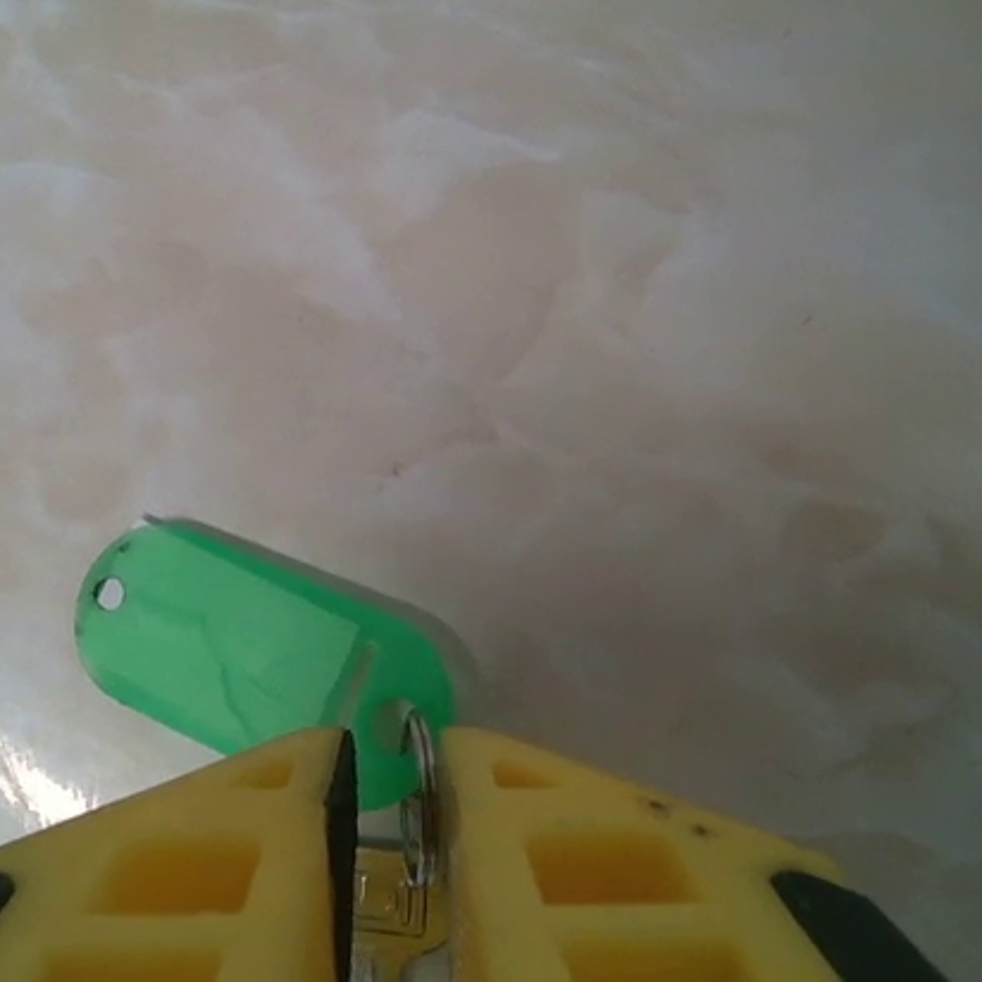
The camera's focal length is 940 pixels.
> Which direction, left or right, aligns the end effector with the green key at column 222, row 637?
Left
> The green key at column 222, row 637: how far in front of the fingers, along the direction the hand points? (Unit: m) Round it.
0.02 metres
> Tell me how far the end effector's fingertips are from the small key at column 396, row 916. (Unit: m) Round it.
0.02 metres
